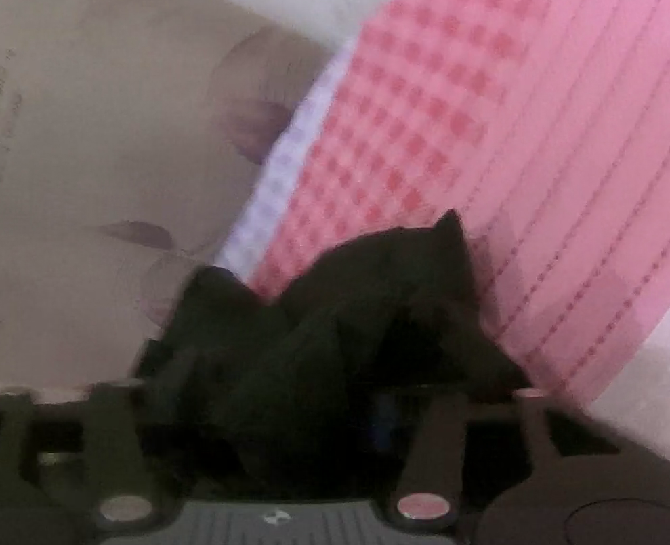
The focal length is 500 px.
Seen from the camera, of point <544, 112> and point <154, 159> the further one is point <154, 159>.
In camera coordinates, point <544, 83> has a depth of 20.3 cm.
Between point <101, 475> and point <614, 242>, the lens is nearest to point <101, 475>.
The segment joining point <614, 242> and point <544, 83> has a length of 8.3 cm.
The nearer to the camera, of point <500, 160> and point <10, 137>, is point <500, 160>.
